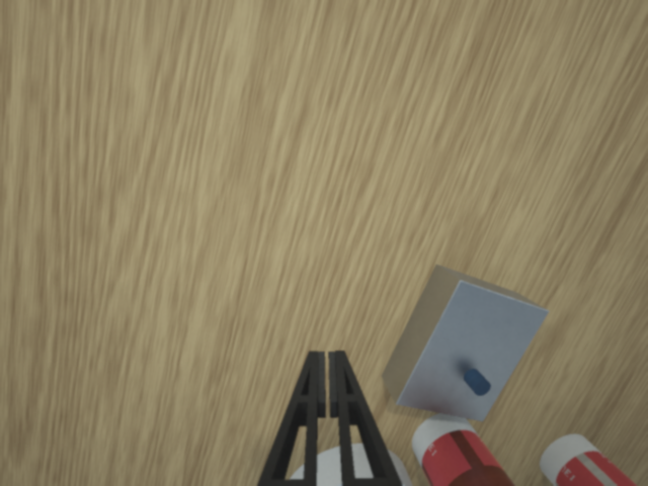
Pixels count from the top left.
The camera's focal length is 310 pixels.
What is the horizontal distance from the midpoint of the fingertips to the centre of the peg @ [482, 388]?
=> About 4 inches.
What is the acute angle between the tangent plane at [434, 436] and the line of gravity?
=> About 1 degree.
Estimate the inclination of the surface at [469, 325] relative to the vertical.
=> About 90 degrees.
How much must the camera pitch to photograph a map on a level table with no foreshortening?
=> About 20 degrees.
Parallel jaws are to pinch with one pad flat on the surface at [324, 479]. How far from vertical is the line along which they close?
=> About 90 degrees.
